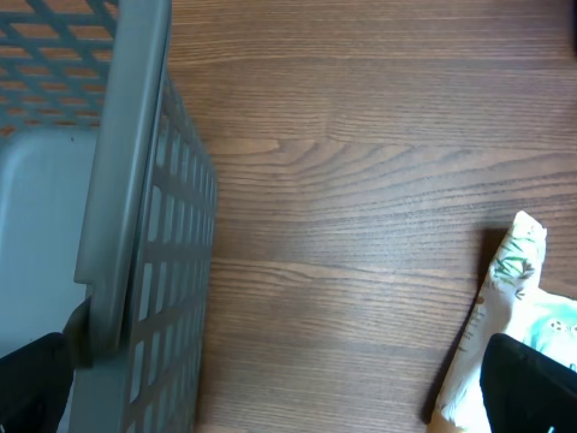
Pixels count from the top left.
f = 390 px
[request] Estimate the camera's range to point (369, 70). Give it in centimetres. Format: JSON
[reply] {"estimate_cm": 39.6}
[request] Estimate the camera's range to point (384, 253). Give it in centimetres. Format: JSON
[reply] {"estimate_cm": 37.6}
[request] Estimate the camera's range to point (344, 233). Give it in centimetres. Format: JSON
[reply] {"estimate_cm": 38.0}
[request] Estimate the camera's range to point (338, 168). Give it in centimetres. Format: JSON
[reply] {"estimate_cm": 38.7}
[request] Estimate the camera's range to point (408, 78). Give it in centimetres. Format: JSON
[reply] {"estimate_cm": 39.3}
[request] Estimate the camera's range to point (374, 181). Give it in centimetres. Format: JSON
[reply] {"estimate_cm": 38.4}
